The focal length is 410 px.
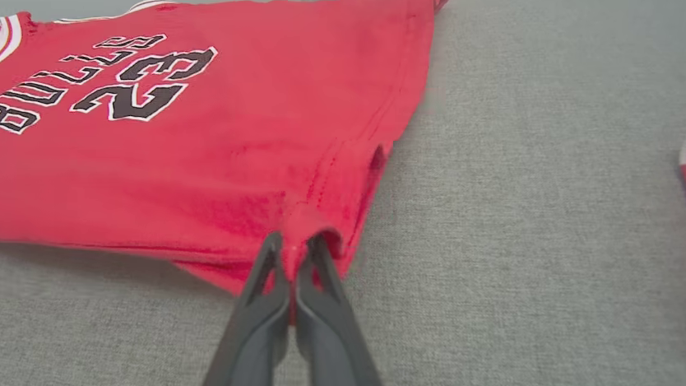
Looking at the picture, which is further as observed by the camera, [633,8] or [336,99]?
[633,8]

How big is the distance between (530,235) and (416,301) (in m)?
0.059

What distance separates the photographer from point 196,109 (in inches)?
8.77

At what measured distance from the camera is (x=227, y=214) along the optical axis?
156 mm

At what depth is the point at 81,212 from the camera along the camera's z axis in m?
0.168

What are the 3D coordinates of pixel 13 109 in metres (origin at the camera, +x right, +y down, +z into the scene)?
(-0.219, -0.055, 0.240)

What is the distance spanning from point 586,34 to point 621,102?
7.5cm

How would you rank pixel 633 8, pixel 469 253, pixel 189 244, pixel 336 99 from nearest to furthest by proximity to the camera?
pixel 189 244, pixel 469 253, pixel 336 99, pixel 633 8

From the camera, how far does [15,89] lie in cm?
26.2

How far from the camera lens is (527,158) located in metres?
0.212

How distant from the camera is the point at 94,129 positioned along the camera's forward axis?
21.8cm

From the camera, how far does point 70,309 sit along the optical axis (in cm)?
17.5

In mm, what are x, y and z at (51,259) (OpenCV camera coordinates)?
(-149, 35, 191)

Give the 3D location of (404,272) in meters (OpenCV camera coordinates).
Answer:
(0.025, 0.033, 0.178)

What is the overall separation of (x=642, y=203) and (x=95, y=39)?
15.44 inches

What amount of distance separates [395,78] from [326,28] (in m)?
0.077

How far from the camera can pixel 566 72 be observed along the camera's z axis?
0.836 ft

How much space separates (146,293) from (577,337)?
17.5cm

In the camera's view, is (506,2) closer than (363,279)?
No

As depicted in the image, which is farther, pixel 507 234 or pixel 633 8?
pixel 633 8

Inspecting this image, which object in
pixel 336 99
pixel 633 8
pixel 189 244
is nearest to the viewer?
pixel 189 244

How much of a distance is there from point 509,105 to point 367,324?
0.489 feet

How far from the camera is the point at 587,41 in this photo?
276 millimetres
